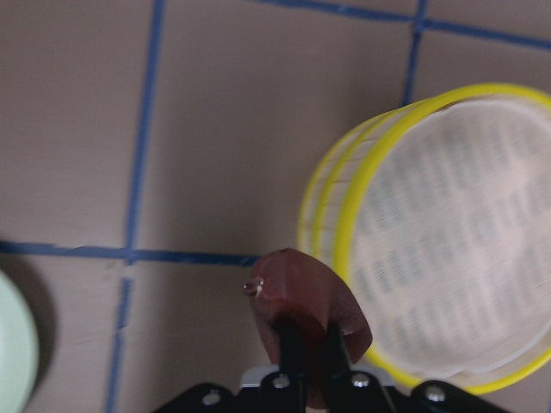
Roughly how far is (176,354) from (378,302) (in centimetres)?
20.0

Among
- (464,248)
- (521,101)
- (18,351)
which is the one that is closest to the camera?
(521,101)

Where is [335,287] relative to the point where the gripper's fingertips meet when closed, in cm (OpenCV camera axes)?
(1.2, -2.4, 0.9)

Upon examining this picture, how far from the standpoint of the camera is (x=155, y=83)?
35.9 cm

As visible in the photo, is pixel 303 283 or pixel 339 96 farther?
pixel 339 96

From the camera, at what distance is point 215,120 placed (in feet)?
1.22

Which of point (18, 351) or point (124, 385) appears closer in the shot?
point (18, 351)

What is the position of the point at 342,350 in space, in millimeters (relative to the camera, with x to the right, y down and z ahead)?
(22, 49, 136)

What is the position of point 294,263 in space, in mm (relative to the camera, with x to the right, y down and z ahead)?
(7, 23, 166)

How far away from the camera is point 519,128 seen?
1.026 feet

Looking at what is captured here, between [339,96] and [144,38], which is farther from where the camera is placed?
[339,96]

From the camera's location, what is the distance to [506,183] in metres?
0.32

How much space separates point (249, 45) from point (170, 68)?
0.07 metres

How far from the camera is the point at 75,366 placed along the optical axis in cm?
36.6

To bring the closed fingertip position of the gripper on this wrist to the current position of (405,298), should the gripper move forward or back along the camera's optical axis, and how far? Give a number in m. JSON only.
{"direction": "forward", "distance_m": 0.156}

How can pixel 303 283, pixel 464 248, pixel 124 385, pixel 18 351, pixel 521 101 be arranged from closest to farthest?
pixel 303 283 → pixel 521 101 → pixel 464 248 → pixel 18 351 → pixel 124 385

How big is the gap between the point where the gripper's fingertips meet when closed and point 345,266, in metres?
0.12

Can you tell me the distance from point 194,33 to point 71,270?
24.1 cm

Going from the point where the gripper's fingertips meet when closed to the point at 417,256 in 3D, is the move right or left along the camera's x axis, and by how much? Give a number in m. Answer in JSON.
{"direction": "right", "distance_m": 0.099}

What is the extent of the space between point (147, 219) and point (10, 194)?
0.385 feet

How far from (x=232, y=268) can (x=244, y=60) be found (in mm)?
195

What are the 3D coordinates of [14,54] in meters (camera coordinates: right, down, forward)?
(-0.225, -0.131, 0.339)

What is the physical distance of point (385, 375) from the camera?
4.91 inches

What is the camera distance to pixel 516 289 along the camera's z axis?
1.098 ft

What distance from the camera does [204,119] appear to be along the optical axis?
369 millimetres

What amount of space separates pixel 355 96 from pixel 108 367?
348 millimetres

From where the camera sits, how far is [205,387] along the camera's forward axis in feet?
0.36
